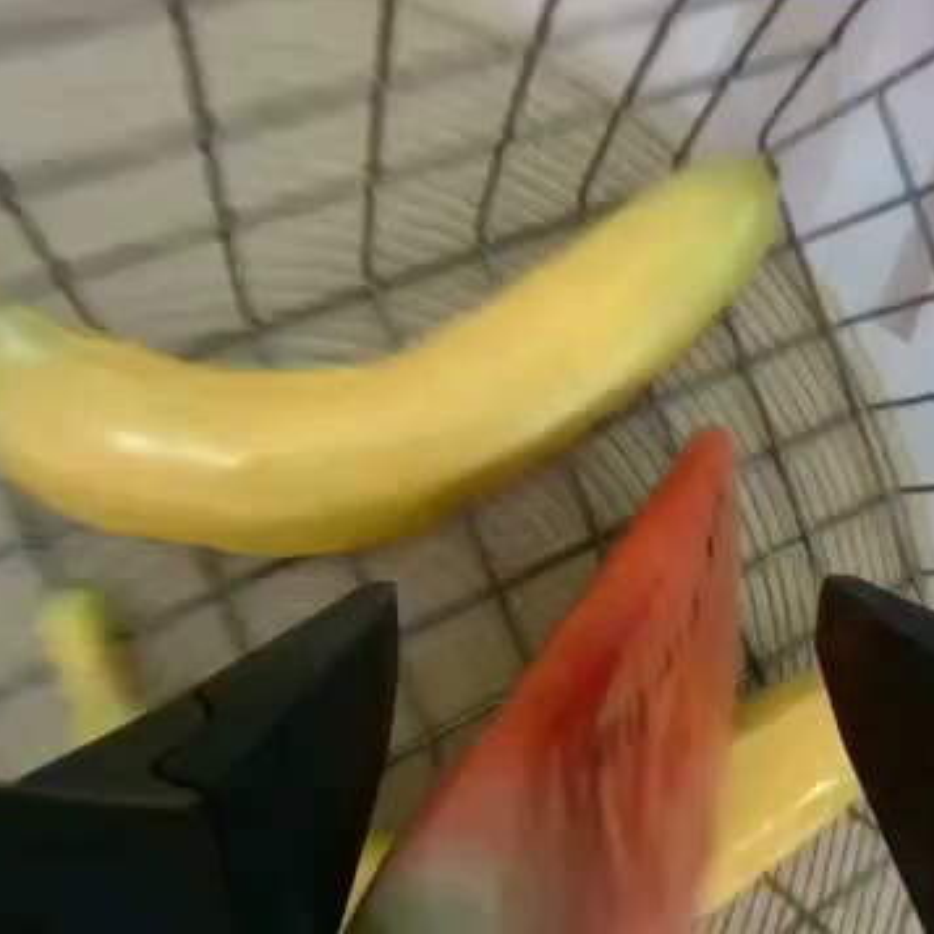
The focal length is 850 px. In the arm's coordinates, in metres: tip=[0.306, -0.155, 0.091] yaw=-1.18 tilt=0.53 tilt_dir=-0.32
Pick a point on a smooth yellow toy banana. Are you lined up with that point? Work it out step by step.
Smooth yellow toy banana: at (223, 459)
Spot straight below the gripper: (427, 571)
Error right in the image ≈ -0.047 m
Error up in the image ≈ 0.024 m
Image right, in the arm's axes = (cos(yaw), sin(yaw)) = (cos(-1.18), sin(-1.18)) = (0.381, -0.925)
Image up, in the arm's axes = (-sin(yaw), cos(yaw)) = (0.925, 0.381)
Move = error right × image right + error up × image up = -0.047 × (0.381, -0.925) + 0.024 × (0.925, 0.381) = (0.004, 0.053) m
New position = tip + move = (0.306, -0.155) + (0.004, 0.053) = (0.310, -0.102) m
Length of the move = √(0.004² + 0.053²) = 0.053 m
Lined up (within 0.02 m)? 0.053 ≥ 0.02, so no
